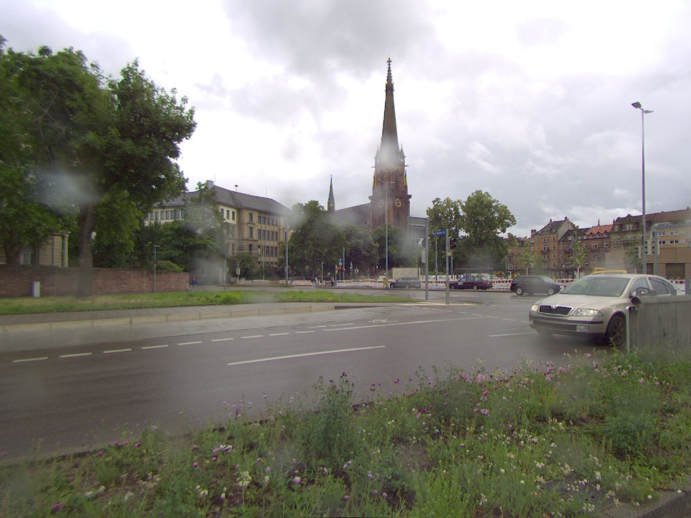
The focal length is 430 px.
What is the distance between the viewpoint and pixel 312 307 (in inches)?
629

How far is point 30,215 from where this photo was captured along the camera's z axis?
91.7ft

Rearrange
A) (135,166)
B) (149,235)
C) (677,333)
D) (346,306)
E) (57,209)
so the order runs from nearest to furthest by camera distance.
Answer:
(677,333) < (346,306) < (135,166) < (57,209) < (149,235)

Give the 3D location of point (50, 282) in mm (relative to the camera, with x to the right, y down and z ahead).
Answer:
(-23419, 1772, 34082)

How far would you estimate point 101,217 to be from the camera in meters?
36.2

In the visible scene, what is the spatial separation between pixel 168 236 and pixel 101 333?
160 ft

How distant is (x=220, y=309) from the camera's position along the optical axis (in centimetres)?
1435

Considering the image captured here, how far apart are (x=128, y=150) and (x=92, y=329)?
312 inches

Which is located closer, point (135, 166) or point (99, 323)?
point (99, 323)

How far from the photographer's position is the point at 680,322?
618 cm

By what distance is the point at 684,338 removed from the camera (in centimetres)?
619

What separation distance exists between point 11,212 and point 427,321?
1239 inches

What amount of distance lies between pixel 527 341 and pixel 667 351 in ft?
9.88

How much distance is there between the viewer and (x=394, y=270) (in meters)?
63.1

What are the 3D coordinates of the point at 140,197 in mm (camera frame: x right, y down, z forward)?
(-9472, -2704, 19763)

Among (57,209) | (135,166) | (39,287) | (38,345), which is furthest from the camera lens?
(39,287)

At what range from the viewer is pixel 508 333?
9.57m

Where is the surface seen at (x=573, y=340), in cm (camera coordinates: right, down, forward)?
(483, 166, 893)

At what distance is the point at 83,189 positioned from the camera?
1941cm

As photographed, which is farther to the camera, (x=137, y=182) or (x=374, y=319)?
(x=137, y=182)

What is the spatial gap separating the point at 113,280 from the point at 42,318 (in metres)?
30.0

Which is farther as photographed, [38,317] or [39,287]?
[39,287]

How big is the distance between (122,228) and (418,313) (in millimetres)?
31193
